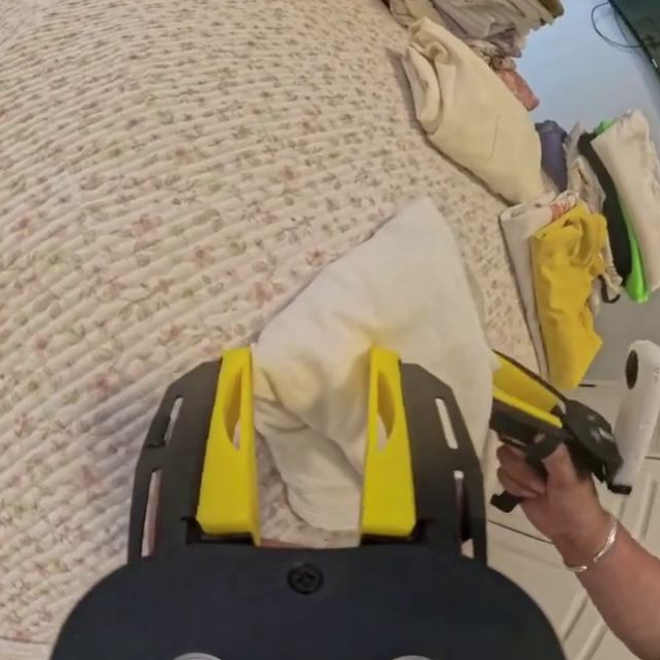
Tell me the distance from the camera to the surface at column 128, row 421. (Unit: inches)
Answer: 5.8
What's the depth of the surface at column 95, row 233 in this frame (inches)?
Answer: 5.6
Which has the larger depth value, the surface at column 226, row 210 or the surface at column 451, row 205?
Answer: surface at column 451, row 205
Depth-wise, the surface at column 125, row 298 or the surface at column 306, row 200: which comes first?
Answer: surface at column 125, row 298
